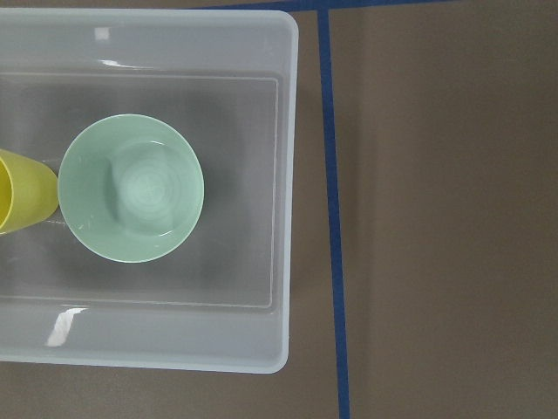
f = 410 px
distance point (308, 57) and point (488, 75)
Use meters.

0.161 m

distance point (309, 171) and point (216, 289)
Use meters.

0.137 m

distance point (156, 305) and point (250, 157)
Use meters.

0.162 m

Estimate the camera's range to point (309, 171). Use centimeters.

36.8 cm

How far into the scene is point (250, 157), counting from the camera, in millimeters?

367 mm

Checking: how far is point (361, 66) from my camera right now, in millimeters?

362 mm

